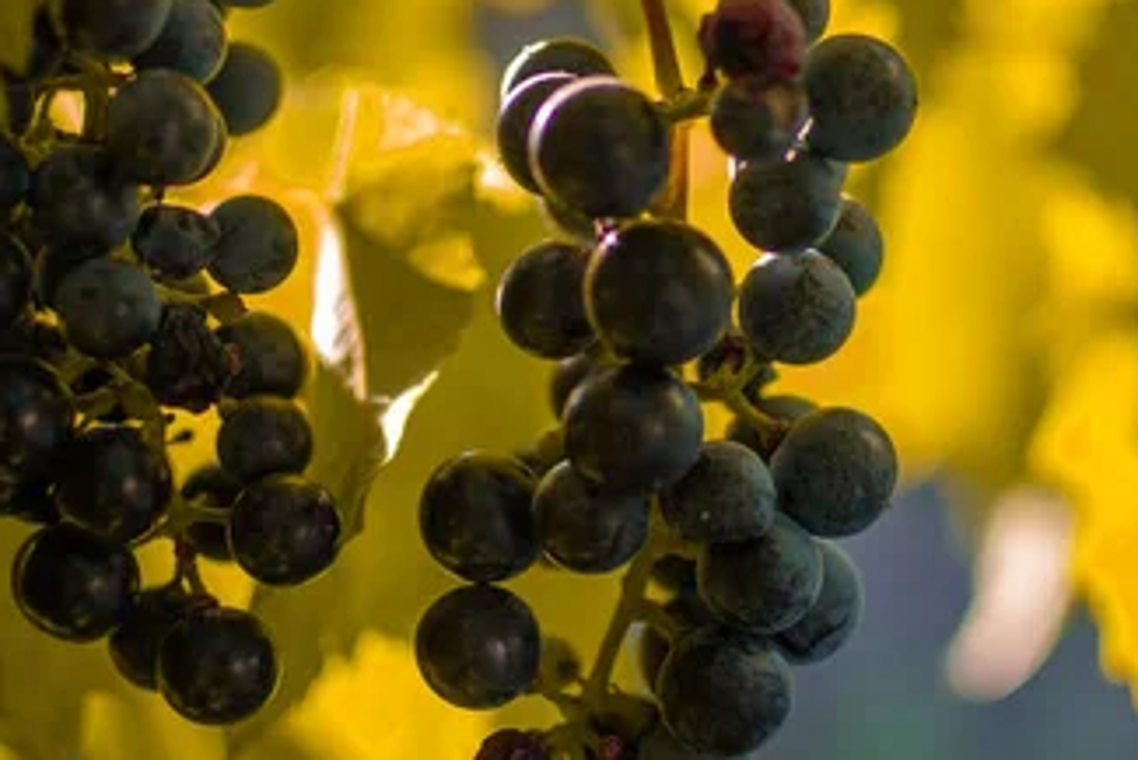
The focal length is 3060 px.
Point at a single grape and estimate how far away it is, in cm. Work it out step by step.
Location: (660, 292)
Endpoints: (597, 250), (726, 330)
Span in pixels = sqrt((726 - 597)**2 + (330 - 250)**2) = 152 px
Actual span ~ 1.4 cm
Distance from the camera = focal length * actual span / span in pixels = 3060 * 1.4 / 152 = 28.2 cm
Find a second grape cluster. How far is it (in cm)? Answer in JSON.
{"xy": [653, 443], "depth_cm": 28.2}
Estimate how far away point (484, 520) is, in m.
0.294
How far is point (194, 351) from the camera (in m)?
0.299
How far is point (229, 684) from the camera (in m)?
0.296
